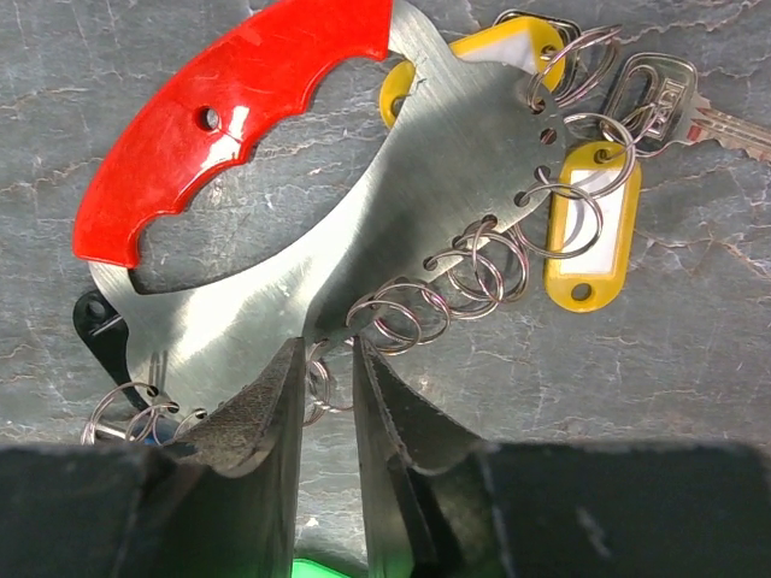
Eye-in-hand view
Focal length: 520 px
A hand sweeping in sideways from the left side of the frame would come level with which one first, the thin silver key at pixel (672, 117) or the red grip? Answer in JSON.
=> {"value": "the red grip"}
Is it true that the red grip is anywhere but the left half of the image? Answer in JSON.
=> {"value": "no"}
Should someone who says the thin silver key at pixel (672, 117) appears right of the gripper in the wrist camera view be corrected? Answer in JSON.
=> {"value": "no"}
